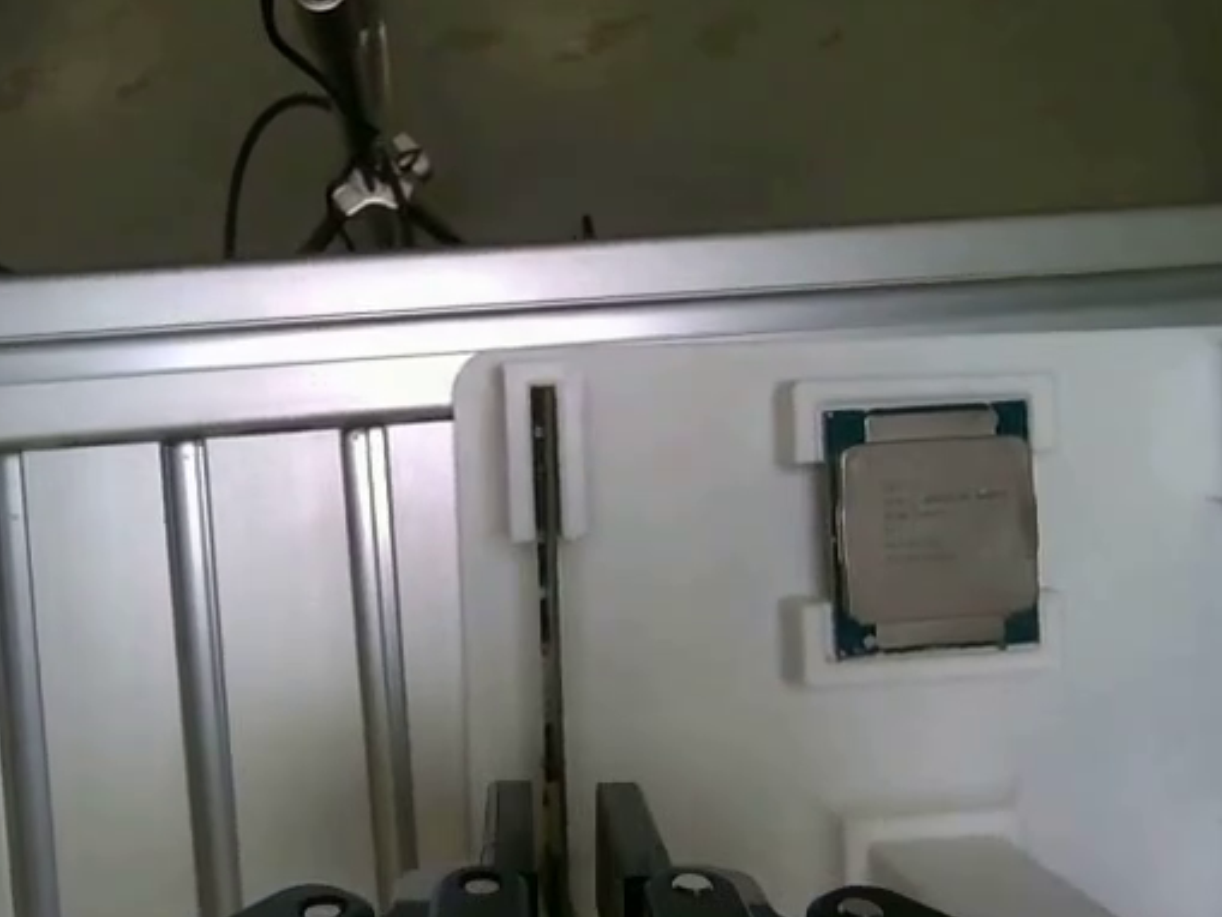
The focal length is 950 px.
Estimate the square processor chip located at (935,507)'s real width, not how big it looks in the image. 4 centimeters
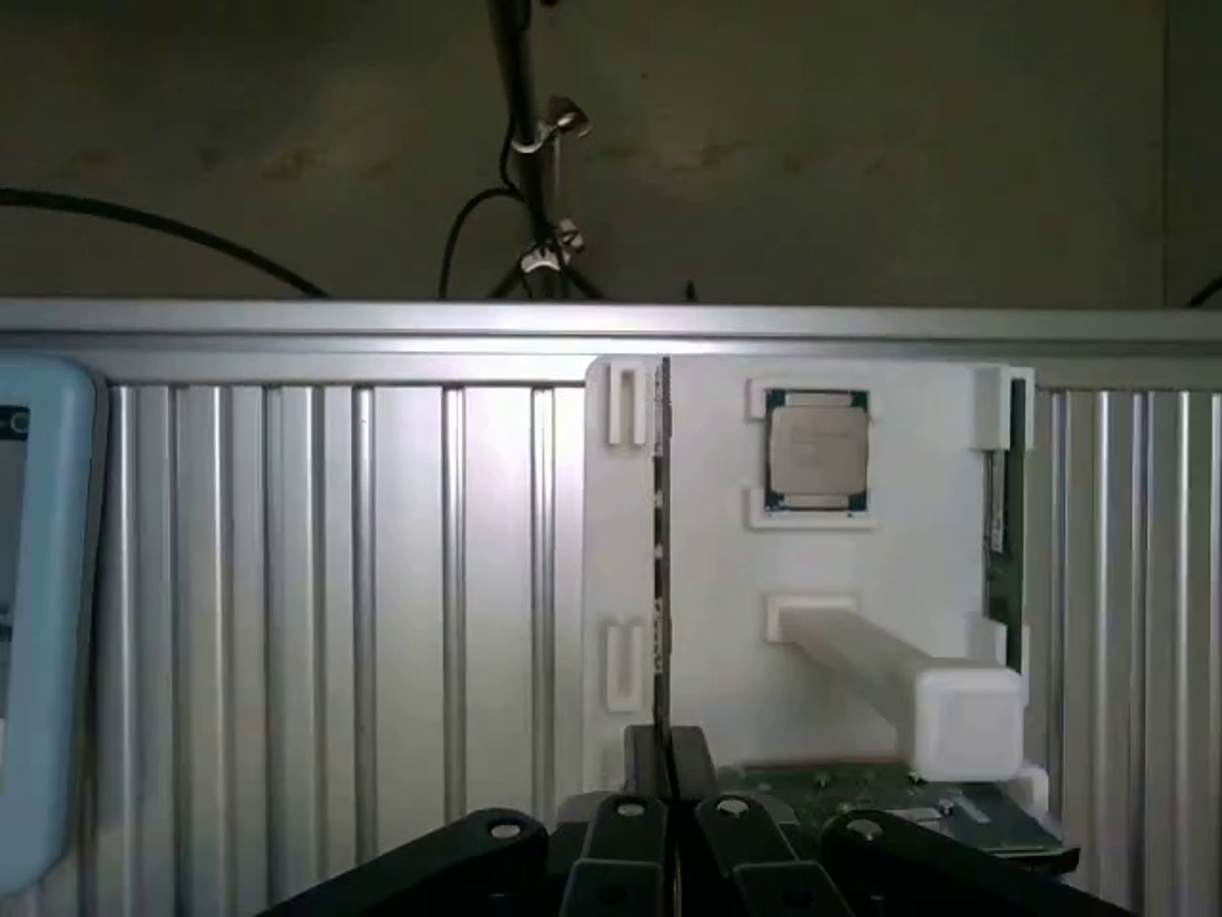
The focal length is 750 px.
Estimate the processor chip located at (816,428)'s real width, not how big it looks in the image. 4 centimeters
